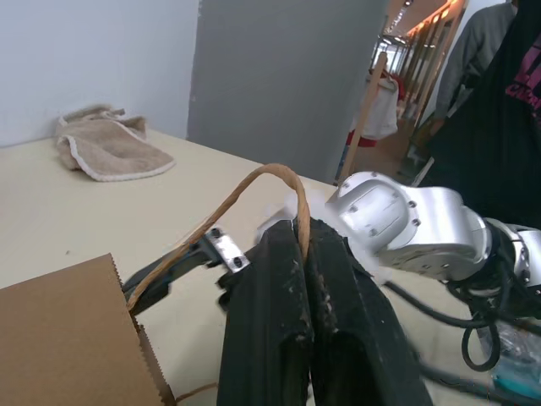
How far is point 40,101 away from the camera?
0.624m

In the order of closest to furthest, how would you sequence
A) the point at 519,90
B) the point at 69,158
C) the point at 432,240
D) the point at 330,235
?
the point at 330,235, the point at 432,240, the point at 69,158, the point at 519,90

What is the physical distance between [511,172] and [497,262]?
0.823 metres

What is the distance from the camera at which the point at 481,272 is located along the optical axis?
255 mm

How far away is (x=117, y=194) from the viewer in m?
0.530

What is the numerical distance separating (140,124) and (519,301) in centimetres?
74.9

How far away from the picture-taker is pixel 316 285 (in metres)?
0.065

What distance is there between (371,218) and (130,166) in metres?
0.497

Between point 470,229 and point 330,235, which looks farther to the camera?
point 470,229

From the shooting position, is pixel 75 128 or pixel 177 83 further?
pixel 177 83

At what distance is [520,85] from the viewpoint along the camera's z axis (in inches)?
34.51

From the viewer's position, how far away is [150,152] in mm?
663

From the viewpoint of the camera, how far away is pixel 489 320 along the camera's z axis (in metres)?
0.271

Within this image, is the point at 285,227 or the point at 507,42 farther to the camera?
the point at 507,42

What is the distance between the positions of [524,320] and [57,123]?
0.773 m

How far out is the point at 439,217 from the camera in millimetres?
230

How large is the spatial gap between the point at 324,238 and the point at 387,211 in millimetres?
163

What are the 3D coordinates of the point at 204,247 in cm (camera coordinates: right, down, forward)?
(-3.3, 2.2, 17.4)

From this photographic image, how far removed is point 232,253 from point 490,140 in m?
1.002

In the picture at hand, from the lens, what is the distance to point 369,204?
0.748 ft

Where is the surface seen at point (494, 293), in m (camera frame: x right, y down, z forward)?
(0.175, 0.069, 0.259)

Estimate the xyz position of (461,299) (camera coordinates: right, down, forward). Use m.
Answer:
(0.162, 0.079, 0.282)

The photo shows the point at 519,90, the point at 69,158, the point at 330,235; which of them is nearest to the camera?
the point at 330,235
